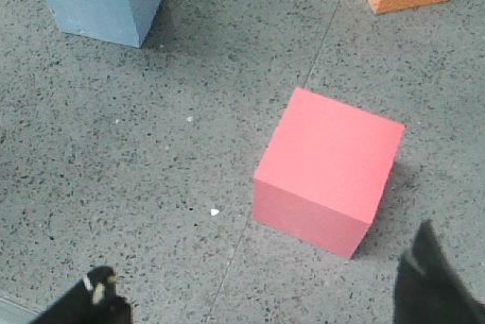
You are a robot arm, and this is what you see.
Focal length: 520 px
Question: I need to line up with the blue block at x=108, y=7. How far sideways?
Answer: About 95 mm to the left, I think.

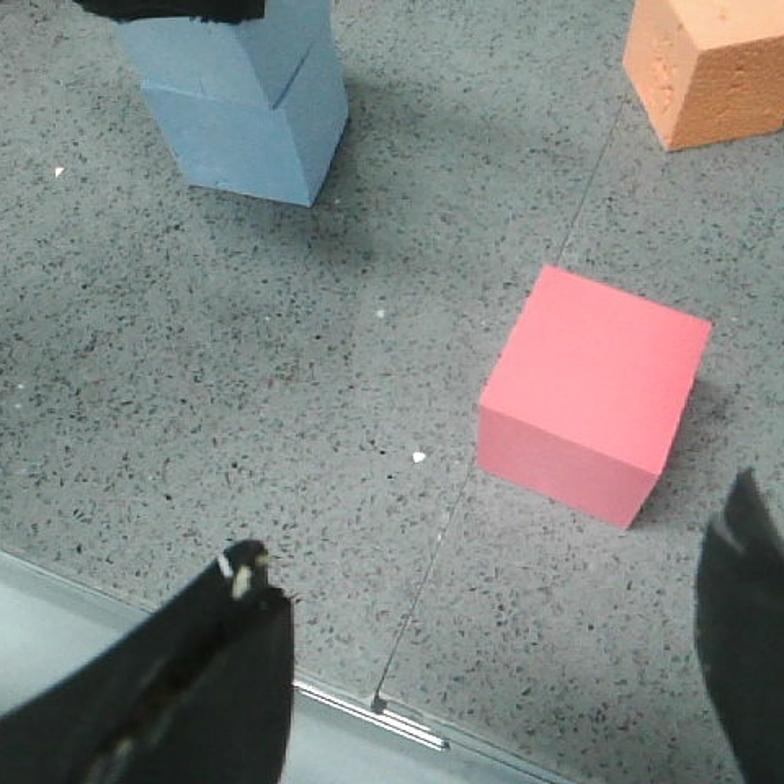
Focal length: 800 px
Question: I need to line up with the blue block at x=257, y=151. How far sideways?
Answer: About 96 mm to the left, I think.

